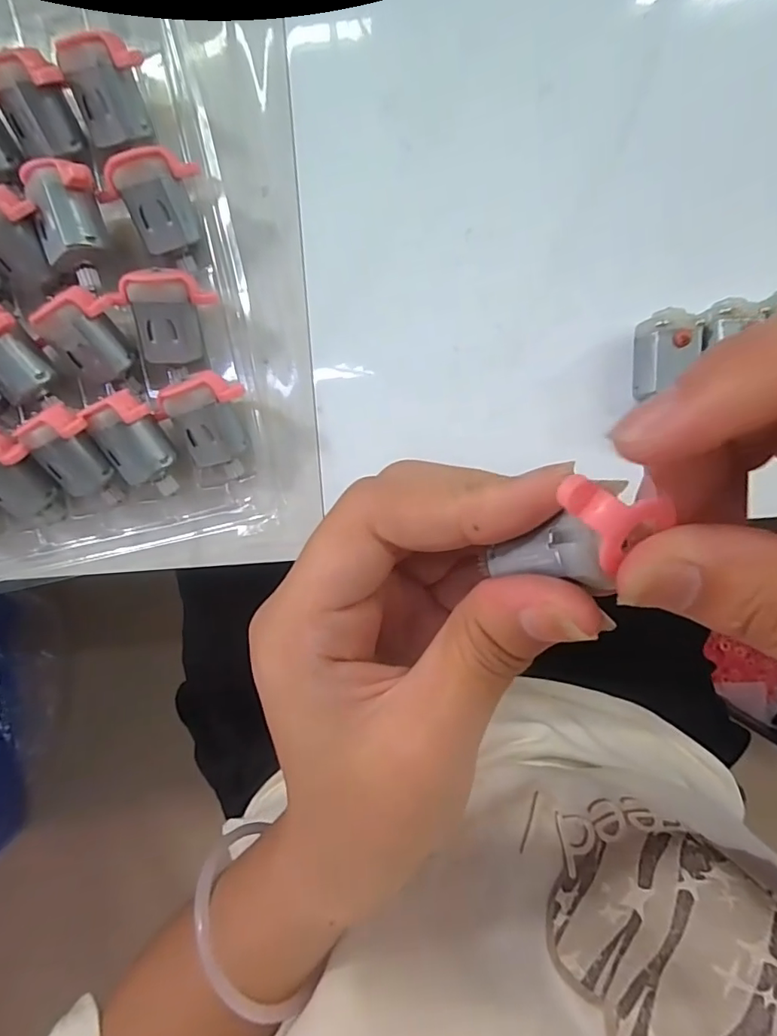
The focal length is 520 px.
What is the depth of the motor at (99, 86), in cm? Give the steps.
Endpoints: (91, 31), (123, 150)
Physical size ~ 3.9 cm
Size in the image = sqrt((123 - 91)**2 + (150 - 31)**2) = 123 px
Distance = focal length * physical size / size in the image = 520 * 3.9 / 123 = 16.5 cm
